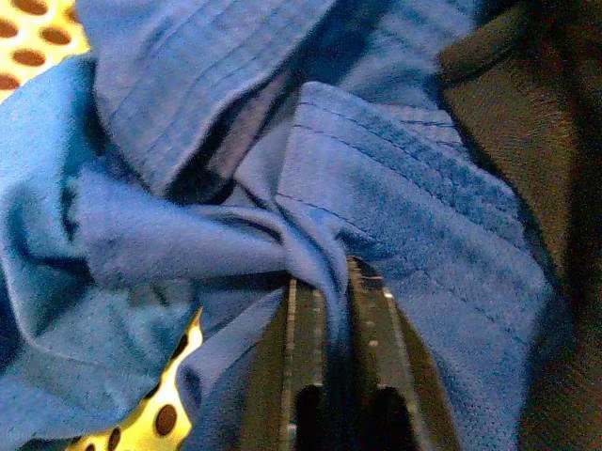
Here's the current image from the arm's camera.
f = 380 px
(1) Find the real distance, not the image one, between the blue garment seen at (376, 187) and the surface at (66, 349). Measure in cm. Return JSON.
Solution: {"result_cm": 8.3}
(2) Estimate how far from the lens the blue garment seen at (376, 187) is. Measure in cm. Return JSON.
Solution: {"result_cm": 9.3}
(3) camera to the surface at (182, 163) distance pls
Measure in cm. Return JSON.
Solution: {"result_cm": 8.3}
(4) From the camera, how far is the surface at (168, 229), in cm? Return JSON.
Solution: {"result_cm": 7.7}
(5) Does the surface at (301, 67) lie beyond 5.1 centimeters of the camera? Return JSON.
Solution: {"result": true}
